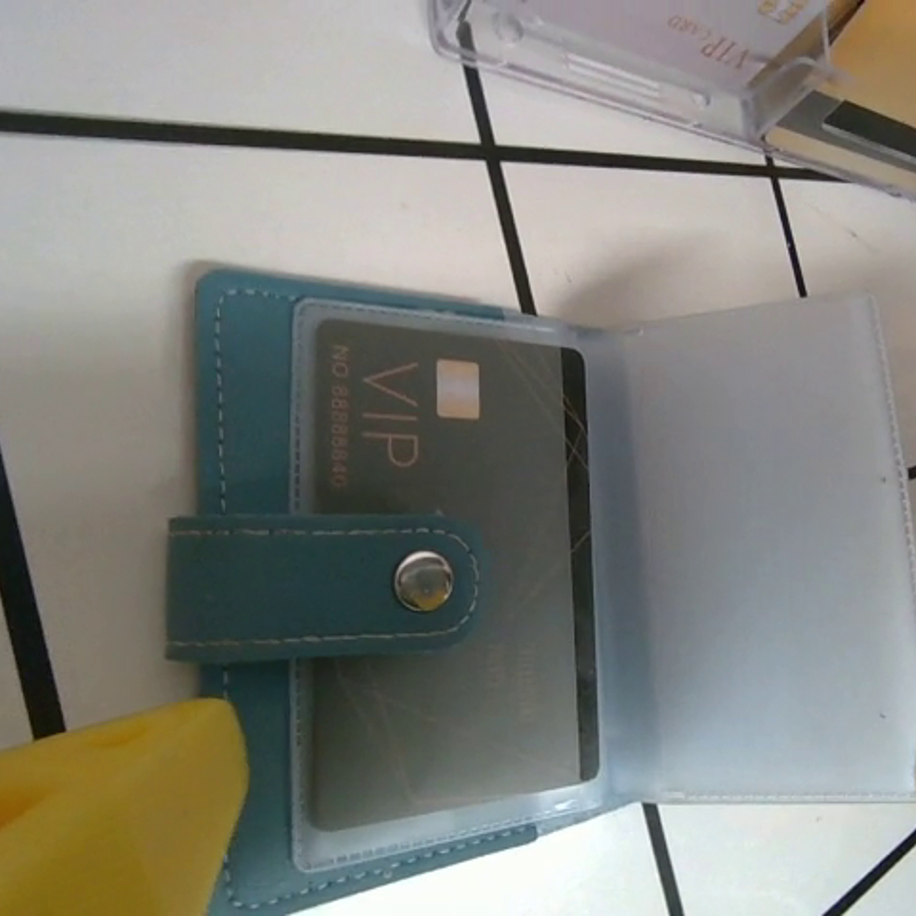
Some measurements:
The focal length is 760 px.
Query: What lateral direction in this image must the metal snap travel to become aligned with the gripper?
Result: right
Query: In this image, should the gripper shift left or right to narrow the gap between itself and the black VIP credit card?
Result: left
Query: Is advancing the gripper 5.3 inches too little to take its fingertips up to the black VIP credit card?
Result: no
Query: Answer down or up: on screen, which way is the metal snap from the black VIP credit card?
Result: down
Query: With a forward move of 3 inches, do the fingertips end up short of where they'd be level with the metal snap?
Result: no
